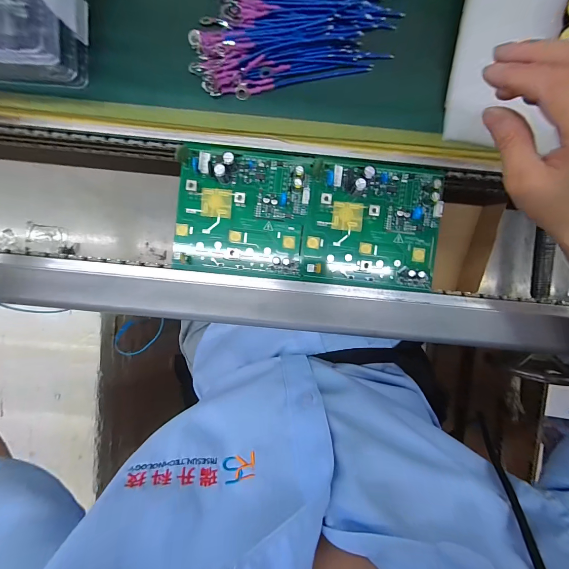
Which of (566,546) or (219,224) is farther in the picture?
(219,224)

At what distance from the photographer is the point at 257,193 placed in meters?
0.284

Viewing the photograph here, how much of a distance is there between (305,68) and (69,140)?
0.247m

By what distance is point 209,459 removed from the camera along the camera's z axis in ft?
0.672

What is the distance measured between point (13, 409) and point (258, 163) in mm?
645

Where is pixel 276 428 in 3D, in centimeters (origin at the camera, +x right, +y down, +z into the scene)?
(-0.6, 11.1, 22.3)

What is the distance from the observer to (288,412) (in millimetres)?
231

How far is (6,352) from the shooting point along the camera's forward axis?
535 millimetres

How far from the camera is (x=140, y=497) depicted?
0.172 m

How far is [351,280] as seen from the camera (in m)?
0.286

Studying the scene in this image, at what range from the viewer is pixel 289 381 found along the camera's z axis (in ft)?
0.838

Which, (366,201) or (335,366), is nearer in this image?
(366,201)

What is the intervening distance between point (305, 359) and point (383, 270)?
11.9cm

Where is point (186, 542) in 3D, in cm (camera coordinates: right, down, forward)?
(-5.6, 14.7, 16.6)

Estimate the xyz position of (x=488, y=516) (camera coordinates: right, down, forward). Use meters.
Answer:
(0.134, 0.152, 0.188)

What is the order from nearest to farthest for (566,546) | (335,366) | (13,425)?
1. (566,546)
2. (335,366)
3. (13,425)

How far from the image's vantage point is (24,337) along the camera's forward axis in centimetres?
52.2

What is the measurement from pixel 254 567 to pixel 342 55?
1.229ft

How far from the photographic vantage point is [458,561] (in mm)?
126

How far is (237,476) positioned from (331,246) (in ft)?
0.678

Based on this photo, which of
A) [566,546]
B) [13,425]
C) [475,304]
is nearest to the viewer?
[566,546]

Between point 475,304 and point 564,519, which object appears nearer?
point 564,519

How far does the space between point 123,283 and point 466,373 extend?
0.632 metres
